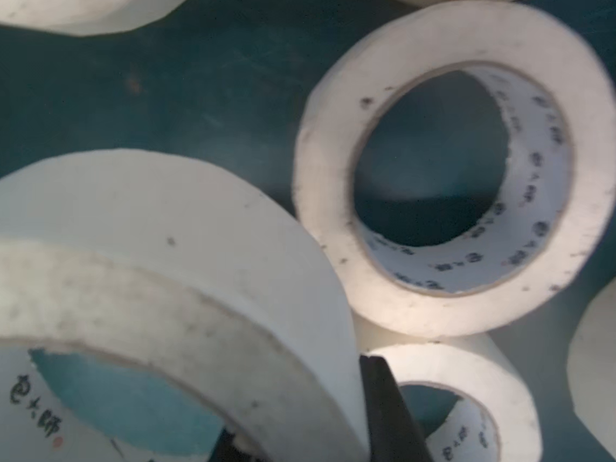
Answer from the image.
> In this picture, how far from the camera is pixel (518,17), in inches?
4.4 inches
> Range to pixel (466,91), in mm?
154 millimeters
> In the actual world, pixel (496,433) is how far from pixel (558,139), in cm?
11.9 centimeters
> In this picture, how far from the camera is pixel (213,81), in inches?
5.7 inches
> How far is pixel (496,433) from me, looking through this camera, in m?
0.170 meters
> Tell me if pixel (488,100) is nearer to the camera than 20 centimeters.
yes
